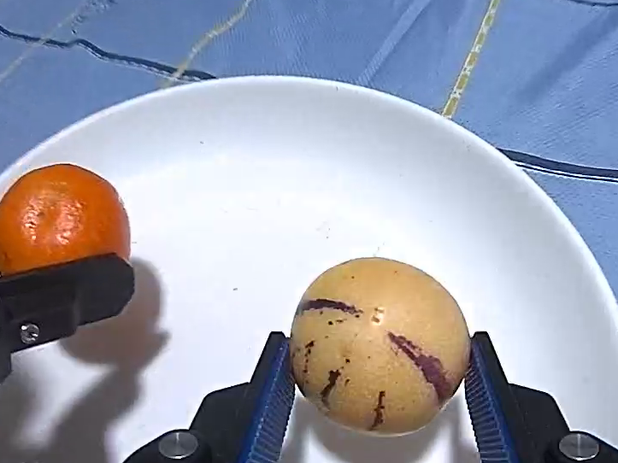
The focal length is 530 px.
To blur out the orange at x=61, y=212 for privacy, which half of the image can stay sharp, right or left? Right.
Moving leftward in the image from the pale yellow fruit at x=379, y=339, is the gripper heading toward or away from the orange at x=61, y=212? Toward.
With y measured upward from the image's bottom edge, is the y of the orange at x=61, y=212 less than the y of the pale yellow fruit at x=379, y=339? No.
